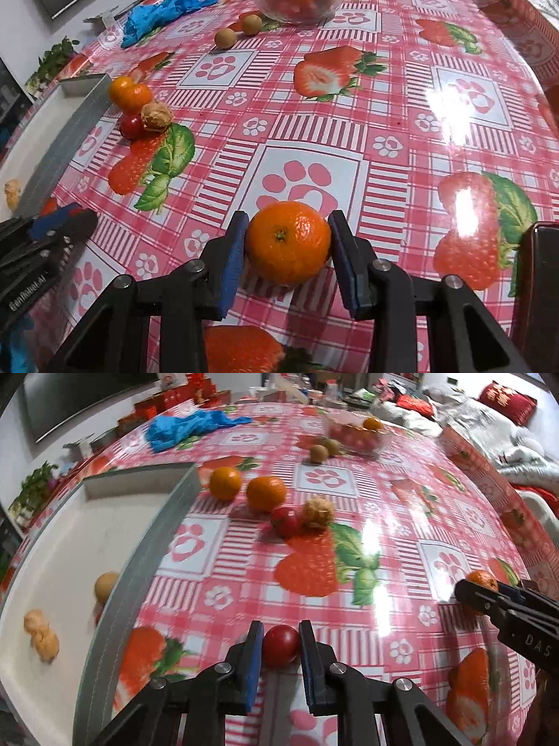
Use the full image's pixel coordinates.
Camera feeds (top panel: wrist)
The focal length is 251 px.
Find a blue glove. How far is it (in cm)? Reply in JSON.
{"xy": [159, 15], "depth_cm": 38.0}
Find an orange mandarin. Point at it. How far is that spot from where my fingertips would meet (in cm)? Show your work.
Where the fingertips would meet: pixel (288, 224), depth ≈ 12.9 cm
Orange mandarin: pixel (287, 243), depth ≈ 9.5 cm
Ahead = object depth - fingertip depth = 9.5 - 12.9 = -3.4 cm
Right of the fingertips ≈ 0.0 cm
Down from the fingertips ≈ -0.2 cm
Straight-line distance = √(ahead² + right² + down²) = √((-3.4)² + 0.0² + (-0.2)²) = 3.4 cm
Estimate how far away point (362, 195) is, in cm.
13.8
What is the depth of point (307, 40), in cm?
25.2
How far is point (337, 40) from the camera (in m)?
0.24
